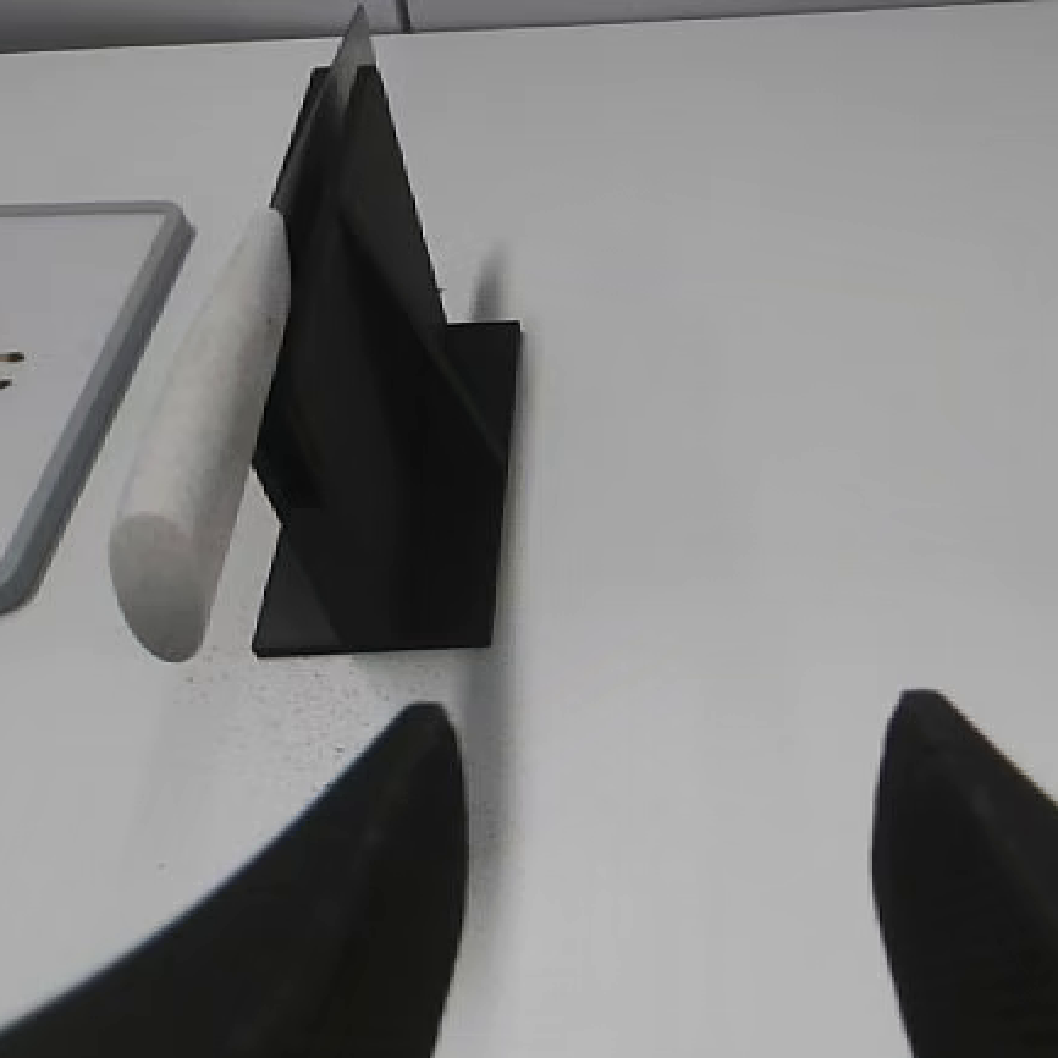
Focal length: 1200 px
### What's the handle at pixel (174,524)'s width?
24 millimeters

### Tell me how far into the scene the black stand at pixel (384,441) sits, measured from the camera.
382 millimeters

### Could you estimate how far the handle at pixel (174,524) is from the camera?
241 millimeters

